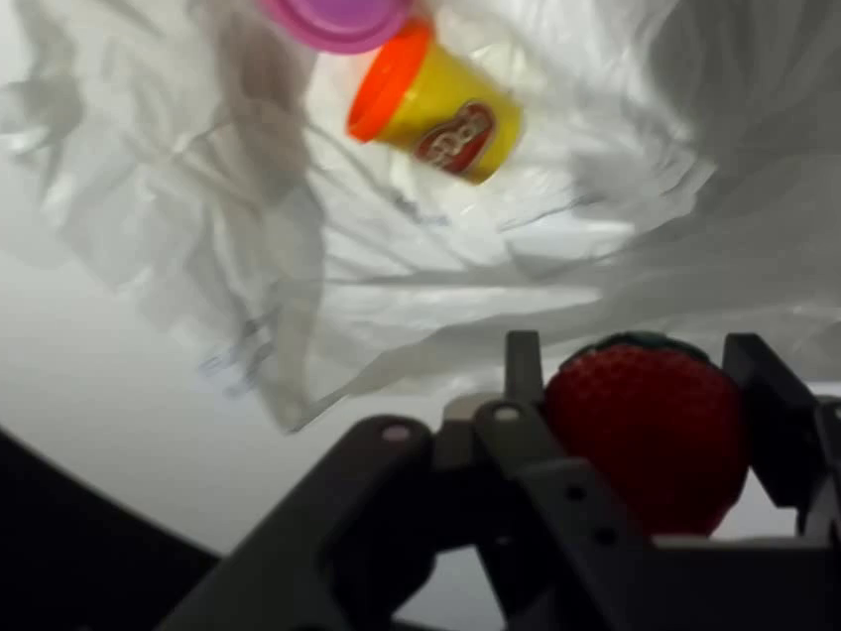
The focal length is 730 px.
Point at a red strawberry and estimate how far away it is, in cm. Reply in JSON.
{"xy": [643, 406], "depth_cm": 13.7}
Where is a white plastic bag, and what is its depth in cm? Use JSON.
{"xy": [801, 83], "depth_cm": 28.6}
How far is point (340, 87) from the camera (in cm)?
30.4
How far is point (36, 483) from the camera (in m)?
0.510
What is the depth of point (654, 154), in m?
0.305
